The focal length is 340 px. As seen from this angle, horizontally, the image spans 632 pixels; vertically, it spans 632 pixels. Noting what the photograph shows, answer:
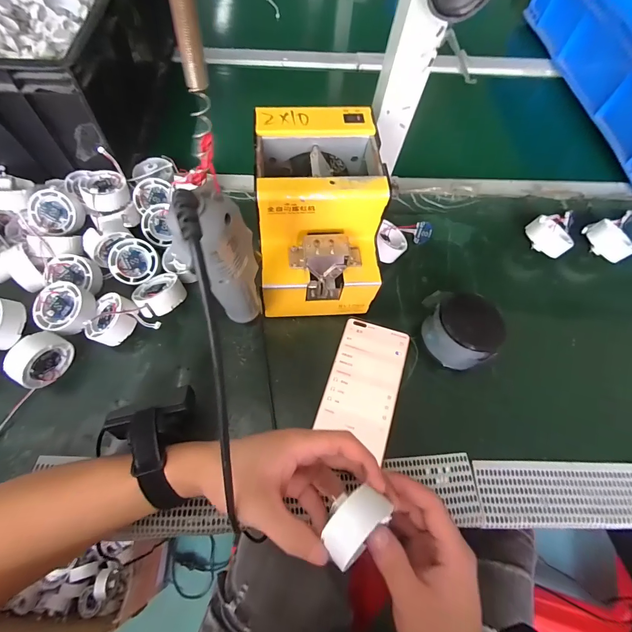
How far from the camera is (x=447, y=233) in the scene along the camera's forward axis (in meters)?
0.483

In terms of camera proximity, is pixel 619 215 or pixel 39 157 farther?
pixel 619 215

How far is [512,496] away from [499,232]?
0.333 metres

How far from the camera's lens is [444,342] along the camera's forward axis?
15.04 inches

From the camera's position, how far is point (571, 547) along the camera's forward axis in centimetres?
95.4

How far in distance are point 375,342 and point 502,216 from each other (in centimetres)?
28.4

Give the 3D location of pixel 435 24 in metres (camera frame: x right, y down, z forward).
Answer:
(0.108, -0.268, 0.308)

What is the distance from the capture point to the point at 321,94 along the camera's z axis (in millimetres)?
1042

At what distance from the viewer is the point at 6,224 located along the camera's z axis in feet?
1.322

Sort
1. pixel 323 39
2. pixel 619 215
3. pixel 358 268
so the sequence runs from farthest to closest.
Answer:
1. pixel 323 39
2. pixel 619 215
3. pixel 358 268

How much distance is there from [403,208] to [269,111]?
23.7 cm

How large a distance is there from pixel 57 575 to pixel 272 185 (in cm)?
96.8

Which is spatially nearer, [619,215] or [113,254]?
[113,254]

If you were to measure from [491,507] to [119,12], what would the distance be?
0.719 m

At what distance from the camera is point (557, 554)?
3.165 ft

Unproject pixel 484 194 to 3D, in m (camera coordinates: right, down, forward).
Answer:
(0.239, -0.177, 0.497)

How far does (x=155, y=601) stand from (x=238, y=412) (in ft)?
2.953

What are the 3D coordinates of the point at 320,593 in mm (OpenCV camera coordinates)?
(2, 321, 412)

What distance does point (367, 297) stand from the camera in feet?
1.285

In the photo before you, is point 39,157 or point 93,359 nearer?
point 93,359

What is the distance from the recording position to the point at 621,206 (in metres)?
0.507

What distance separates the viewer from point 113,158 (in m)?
0.417

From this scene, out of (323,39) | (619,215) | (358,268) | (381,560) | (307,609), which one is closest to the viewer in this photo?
(381,560)
